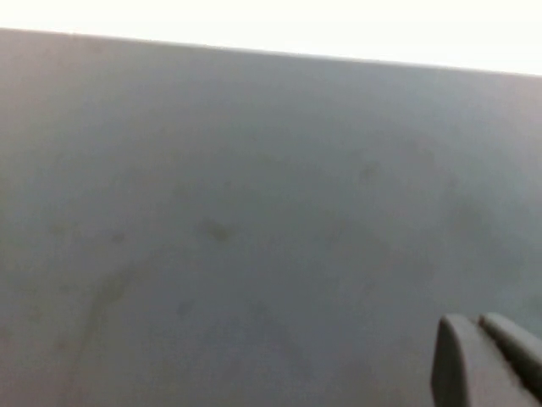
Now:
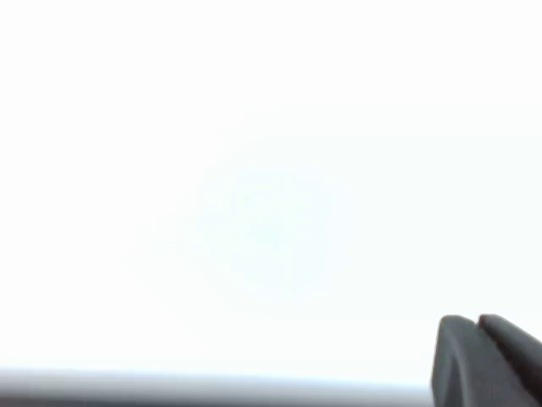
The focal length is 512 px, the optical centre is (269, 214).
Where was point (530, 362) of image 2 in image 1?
on the gripper
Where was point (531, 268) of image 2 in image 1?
out of view
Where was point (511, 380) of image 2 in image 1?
on the gripper
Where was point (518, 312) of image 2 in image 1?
out of view
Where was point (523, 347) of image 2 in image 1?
on the gripper
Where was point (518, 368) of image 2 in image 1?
on the gripper
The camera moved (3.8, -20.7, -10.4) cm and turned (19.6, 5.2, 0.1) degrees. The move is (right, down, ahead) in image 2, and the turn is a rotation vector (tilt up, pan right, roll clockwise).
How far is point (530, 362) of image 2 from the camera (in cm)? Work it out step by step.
In image 1: it moves with the camera, so can't triangulate
Depth ≈ 9.4 cm
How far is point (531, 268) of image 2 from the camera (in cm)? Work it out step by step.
In image 1: out of view, so can't triangulate
Depth ≈ 57.3 cm
